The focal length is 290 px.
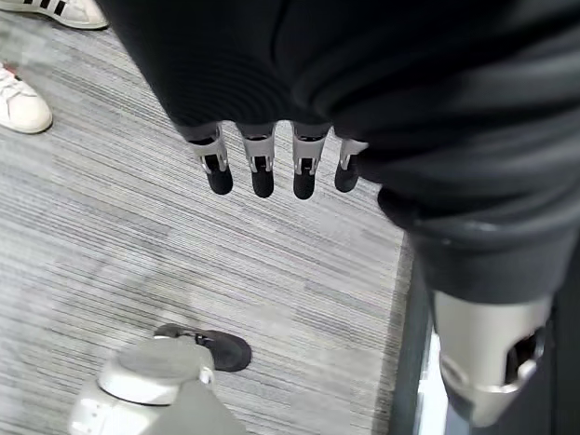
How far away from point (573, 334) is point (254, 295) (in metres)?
0.695

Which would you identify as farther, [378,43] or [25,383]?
[25,383]

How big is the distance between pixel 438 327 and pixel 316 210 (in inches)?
26.32

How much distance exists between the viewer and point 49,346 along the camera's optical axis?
0.489 meters

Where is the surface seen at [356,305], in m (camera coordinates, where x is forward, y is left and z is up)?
(0.693, -0.161, -0.215)

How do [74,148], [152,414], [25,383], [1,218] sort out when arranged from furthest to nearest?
[74,148]
[1,218]
[25,383]
[152,414]

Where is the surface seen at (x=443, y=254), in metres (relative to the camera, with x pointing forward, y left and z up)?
(0.054, -0.029, -0.007)

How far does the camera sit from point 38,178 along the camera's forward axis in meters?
0.561

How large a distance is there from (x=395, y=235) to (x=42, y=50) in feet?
3.015

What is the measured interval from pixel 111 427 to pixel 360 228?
0.648m

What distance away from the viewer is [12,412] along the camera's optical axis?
446mm

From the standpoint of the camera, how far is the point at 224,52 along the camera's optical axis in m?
0.064

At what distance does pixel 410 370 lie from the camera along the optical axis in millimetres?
572

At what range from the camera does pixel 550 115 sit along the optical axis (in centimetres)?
4.2

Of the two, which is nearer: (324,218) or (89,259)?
(89,259)

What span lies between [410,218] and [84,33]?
888 millimetres

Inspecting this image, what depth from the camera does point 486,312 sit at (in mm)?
56

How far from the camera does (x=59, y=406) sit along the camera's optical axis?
1.534 ft

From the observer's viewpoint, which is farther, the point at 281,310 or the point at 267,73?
the point at 281,310

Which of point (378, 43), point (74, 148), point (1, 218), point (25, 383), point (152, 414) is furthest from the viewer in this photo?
point (74, 148)

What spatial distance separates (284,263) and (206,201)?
0.733 ft

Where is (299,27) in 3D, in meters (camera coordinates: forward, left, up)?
(0.053, -0.002, 0.034)

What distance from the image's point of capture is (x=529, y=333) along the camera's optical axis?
0.196 ft
